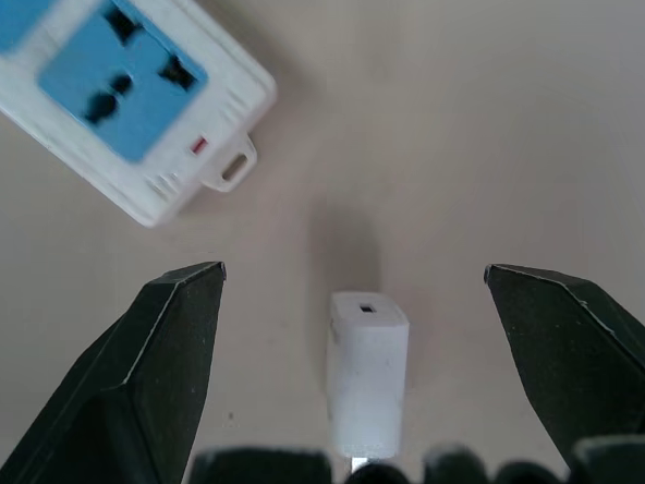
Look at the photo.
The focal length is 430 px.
What is the true 3D distance from the surface at (350, 220) to the surface at (246, 167) in m? Roughly is fine. Just the number.
0.04
Tell me the distance between the camera and the surface at (347, 293). Give it in m. Roughly is fine. Just the number.
0.16
What is the distance between the surface at (560, 294) and the surface at (61, 68), measured point to point in m? Roughly is fine. Just the number.
0.14
For this image, determine the depth of the surface at (342, 203). Give it in m. Roughly is fine. Just the number.
0.16
distance from camera to the surface at (350, 220) in m? Roughly is fine. Just the number.
0.17
